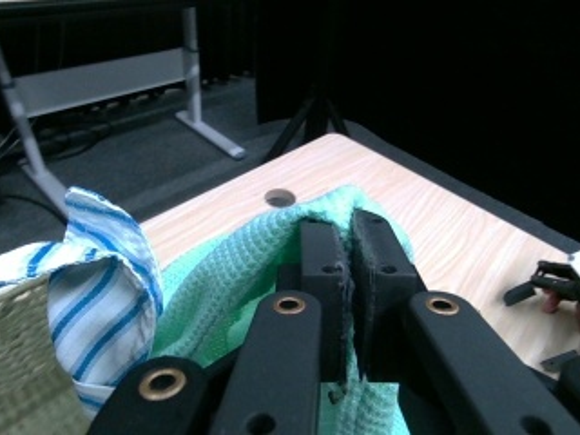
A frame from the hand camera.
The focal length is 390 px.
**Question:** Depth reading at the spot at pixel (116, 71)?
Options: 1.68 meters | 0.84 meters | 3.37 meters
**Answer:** 1.68 meters

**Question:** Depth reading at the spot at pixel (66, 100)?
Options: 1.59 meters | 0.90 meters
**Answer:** 1.59 meters

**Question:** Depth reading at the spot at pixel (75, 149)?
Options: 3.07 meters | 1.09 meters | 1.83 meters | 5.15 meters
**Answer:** 1.83 meters

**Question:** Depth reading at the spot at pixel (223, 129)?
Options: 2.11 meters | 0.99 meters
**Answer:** 2.11 meters

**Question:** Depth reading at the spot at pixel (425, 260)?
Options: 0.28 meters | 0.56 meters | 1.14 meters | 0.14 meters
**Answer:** 0.56 meters

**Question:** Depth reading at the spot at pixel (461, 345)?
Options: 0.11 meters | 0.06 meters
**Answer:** 0.06 meters

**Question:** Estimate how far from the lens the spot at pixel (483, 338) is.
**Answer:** 0.06 meters

